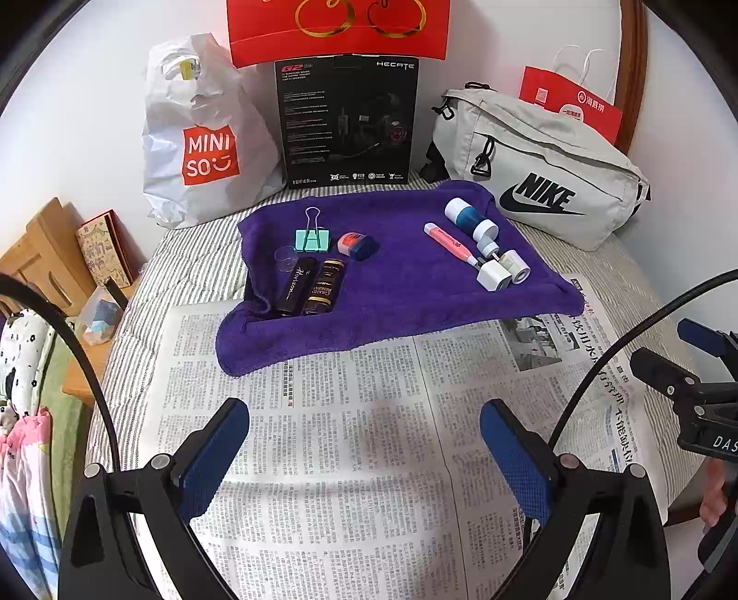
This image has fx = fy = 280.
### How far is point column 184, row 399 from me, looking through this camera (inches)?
8.6 inches

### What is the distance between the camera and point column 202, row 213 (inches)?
14.7 inches

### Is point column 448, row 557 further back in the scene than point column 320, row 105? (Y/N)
N

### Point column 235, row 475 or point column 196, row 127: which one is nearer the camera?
point column 235, row 475

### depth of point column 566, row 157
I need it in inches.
11.7 inches

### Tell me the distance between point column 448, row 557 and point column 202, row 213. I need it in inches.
20.3 inches

